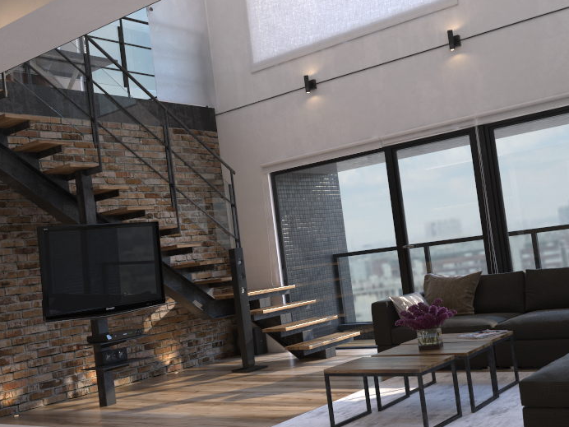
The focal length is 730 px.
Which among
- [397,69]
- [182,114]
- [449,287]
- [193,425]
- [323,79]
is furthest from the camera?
[182,114]

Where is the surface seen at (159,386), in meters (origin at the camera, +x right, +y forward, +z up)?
(-1.17, 6.91, -1.62)

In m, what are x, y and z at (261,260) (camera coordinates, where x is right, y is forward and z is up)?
(-0.27, 8.45, -0.54)

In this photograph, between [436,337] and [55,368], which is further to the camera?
[55,368]

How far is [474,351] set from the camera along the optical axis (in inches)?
168

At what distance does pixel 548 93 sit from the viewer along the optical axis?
6298 mm

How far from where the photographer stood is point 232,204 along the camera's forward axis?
741cm

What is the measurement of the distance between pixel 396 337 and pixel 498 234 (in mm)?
1541

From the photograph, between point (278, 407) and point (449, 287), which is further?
point (449, 287)

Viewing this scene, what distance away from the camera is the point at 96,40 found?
25.5 ft

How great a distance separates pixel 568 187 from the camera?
6284 millimetres

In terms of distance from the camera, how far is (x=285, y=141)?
817 centimetres

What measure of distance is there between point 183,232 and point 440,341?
429cm

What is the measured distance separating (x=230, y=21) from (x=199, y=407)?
4.85m

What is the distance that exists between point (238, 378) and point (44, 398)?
67.7 inches

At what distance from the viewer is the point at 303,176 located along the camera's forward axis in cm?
812

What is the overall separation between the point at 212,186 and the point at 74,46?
1837 mm

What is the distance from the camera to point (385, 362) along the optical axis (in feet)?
13.8

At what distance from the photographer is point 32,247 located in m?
6.75

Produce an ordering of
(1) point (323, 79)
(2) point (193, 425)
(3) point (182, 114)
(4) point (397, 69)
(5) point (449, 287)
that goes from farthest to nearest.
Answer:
1. (3) point (182, 114)
2. (1) point (323, 79)
3. (4) point (397, 69)
4. (5) point (449, 287)
5. (2) point (193, 425)

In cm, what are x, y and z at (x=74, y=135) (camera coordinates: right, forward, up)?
(-205, 727, 76)

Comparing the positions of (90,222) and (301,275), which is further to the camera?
(301,275)

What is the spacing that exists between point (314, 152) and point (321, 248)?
3.43 feet
